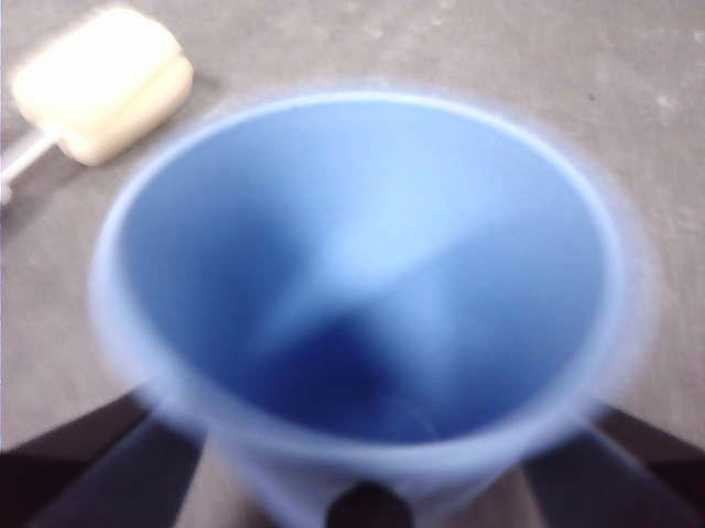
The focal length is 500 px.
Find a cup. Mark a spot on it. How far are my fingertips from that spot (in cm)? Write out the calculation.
Where the fingertips would meet: at (360, 358), depth ≈ 13.4 cm
Cup: at (364, 275), depth ≈ 12.9 cm
Ahead = object depth − fingertip depth = 12.9 − 13.4 = -0.5 cm
Right of the fingertips ≈ 0.1 cm
Down from the fingertips ≈ -2.2 cm
Straight-line distance = √(ahead² + right² + down²) = √((-0.5)² + 0.1² + (-2.2)²) = 2.3 cm
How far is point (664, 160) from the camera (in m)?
0.240
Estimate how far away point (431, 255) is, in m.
0.118
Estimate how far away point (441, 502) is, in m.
0.070
